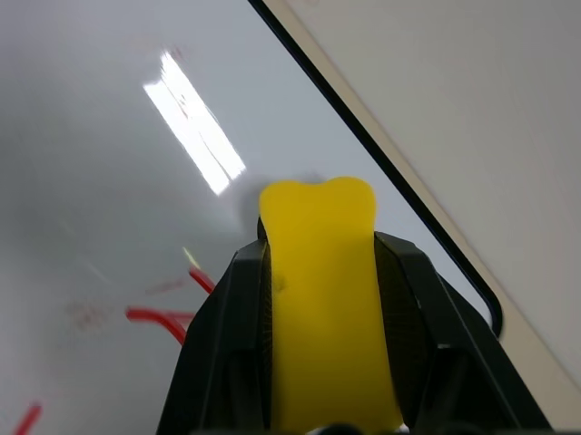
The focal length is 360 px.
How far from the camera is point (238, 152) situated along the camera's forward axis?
128 millimetres

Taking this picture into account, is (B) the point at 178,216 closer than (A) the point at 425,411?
No

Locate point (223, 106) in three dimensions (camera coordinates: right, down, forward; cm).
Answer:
(-2.2, -4.0, 12.9)

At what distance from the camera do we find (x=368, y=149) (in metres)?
0.132

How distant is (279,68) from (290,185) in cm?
5.6

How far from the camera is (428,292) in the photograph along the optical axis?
0.222 feet

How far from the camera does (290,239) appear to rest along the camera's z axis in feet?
0.300

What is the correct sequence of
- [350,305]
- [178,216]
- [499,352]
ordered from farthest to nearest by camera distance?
[178,216] → [350,305] → [499,352]

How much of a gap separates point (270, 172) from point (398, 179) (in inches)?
1.84

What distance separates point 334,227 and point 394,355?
3.4 cm

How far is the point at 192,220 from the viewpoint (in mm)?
123

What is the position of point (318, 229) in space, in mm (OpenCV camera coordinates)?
(8, 3, 93)

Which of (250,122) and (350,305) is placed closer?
(350,305)

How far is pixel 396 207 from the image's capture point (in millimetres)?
125

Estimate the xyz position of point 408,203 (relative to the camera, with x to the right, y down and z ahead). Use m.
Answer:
(0.044, -0.005, 0.127)

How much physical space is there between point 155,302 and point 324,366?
2.52 inches

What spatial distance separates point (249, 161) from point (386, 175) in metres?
0.049

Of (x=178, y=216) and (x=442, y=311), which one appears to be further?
(x=178, y=216)

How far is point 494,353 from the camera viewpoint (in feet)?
0.200

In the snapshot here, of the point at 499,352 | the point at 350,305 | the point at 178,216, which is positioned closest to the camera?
the point at 499,352

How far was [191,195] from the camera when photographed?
12.4 centimetres

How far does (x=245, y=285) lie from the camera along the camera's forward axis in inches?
2.83

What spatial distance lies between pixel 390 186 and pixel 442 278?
0.060 m
